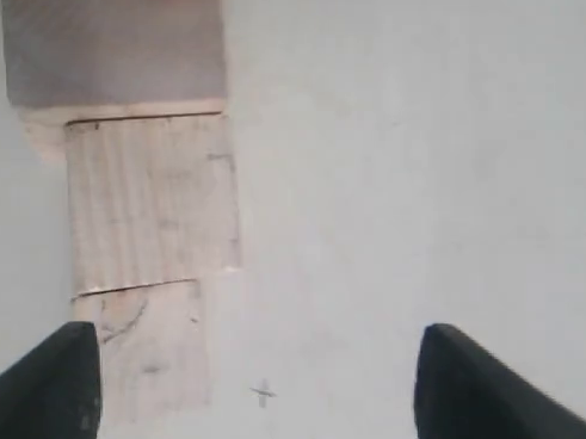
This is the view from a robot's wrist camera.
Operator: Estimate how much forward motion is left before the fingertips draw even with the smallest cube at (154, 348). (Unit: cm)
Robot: About 4.2 cm
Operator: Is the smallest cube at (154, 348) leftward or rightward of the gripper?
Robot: Left
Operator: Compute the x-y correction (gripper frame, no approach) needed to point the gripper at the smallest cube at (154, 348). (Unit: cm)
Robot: Left by 2.8 cm, down by 2.7 cm
